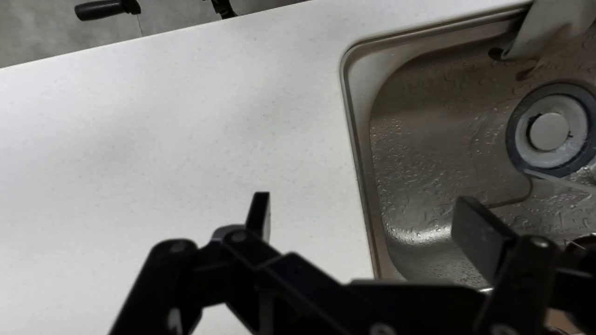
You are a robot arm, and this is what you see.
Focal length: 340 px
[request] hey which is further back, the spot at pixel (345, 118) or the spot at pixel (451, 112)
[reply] The spot at pixel (451, 112)
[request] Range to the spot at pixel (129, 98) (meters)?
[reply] 0.437 meters
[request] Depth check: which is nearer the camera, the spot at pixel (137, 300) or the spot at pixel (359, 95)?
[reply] The spot at pixel (137, 300)
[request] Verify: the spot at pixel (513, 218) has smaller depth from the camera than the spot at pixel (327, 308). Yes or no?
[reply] No
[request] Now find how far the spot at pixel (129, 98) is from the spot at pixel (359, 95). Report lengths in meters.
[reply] 0.295 meters
